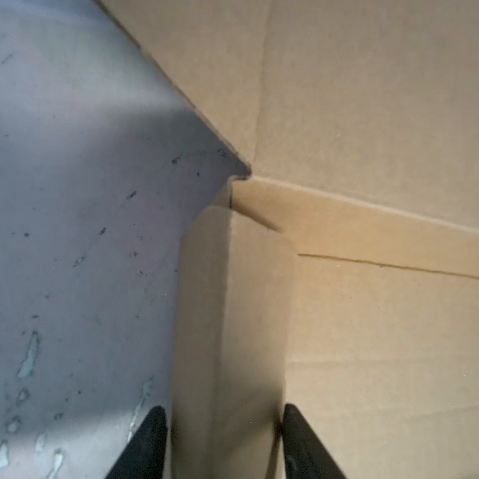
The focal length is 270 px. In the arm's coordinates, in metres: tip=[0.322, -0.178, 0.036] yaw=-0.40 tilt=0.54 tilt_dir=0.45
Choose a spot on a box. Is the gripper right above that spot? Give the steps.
Box: pixel (416, 123)
Where the gripper would land: (218, 417)
Gap right in the image ≈ 0.053 m
Gap up in the image ≈ 0.090 m
Image right, in the arm's axes = (cos(yaw), sin(yaw)) = (cos(-0.40), sin(-0.40)) = (0.921, -0.389)
Image up, in the arm's axes = (-sin(yaw), cos(yaw)) = (0.389, 0.921)
Move = gap right × image right + gap up × image up = 0.053 × (0.921, -0.389) + 0.090 × (0.389, 0.921) = (0.084, 0.062) m
New position = tip + move = (0.322, -0.178) + (0.084, 0.062) = (0.406, -0.116) m
Length of the move = √(0.084² + 0.062²) = 0.104 m
Lined up (within 0.02 m)? 0.104 ≥ 0.02, so no
